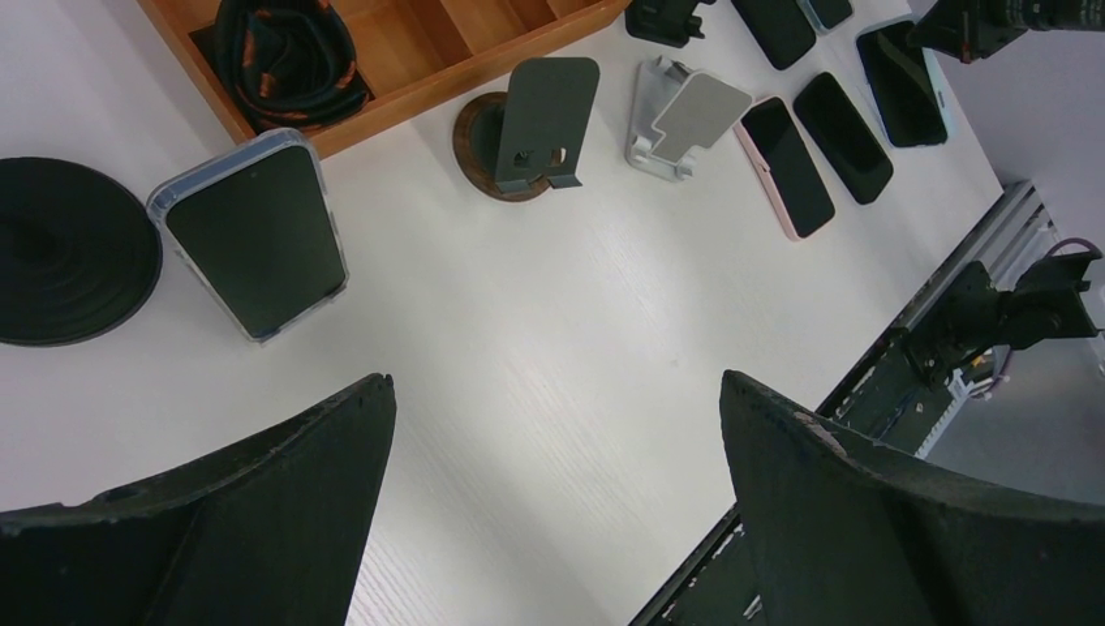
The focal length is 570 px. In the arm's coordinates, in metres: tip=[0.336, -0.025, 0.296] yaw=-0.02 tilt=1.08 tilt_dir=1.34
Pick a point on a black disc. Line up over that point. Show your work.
Black disc: at (78, 234)
Where the gripper would land: (410, 399)
Offset right in the picture ≈ -0.200 m
Offset up in the picture ≈ 0.097 m
Picture right, in the arm's axes = (cos(yaw), sin(yaw)) = (cos(-0.02), sin(-0.02)) = (1.000, -0.020)
Picture up, in the arm's axes = (-sin(yaw), cos(yaw)) = (0.020, 1.000)
Move = offset right · picture right + offset up · picture up = -0.200 · (1.000, -0.020) + 0.097 · (0.020, 1.000) = (-0.198, 0.101) m
Target = tip + move = (0.336, -0.025) + (-0.198, 0.101) = (0.138, 0.076) m
Length of the move = √((-0.198)² + 0.101²) = 0.222 m
Lined up to begin with (within 0.02 m)? 0.222 ≥ 0.02, so no
